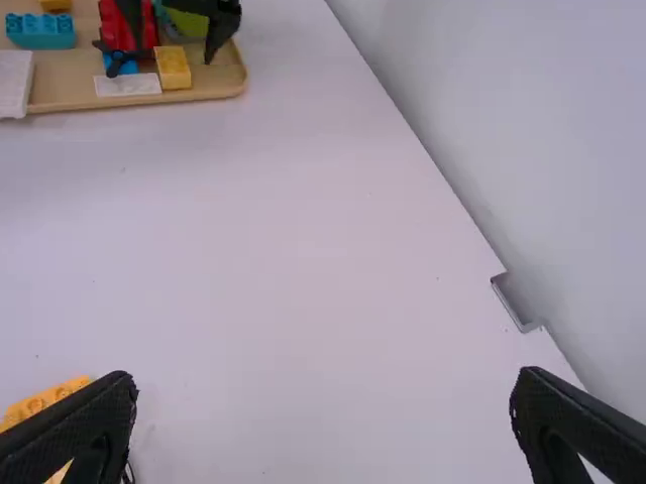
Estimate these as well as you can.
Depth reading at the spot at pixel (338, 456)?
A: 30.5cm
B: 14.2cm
A
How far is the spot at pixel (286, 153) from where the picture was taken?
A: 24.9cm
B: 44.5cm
B
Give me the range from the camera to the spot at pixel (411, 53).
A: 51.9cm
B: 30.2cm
A
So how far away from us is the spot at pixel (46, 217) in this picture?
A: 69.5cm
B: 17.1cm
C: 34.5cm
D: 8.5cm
C
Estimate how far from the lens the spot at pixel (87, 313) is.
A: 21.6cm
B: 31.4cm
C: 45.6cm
B
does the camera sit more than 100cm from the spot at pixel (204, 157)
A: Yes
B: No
B
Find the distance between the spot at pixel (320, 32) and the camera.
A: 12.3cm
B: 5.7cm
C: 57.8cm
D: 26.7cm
C
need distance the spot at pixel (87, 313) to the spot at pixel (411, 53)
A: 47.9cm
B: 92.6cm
A
